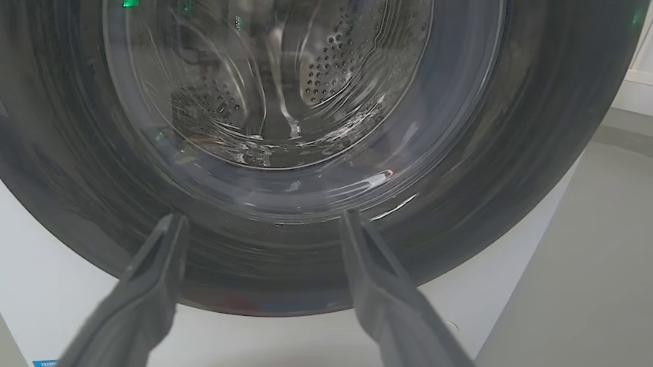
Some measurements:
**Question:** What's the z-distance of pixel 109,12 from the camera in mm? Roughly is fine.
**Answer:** 257

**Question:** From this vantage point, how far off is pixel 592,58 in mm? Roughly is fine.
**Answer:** 321

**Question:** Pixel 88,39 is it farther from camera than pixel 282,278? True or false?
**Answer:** False.

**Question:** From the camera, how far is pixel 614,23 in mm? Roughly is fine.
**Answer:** 306

